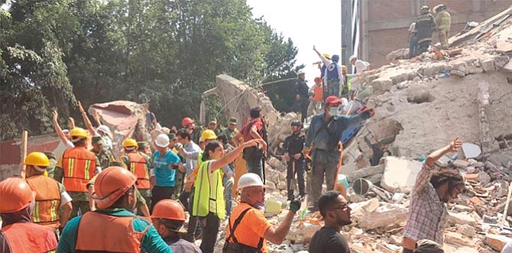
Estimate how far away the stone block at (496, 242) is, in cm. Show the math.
Edges: (485, 236), (511, 239)
Actual span ≈ 34.6 cm
Span in the image = sqrt((511 - 485)^2 + (239 - 236)^2) = 26 px
Focal length ≈ 540 px
Depth = focal length * actual span / span in the image = 540 * 34.6 / 26 = 718.6 cm
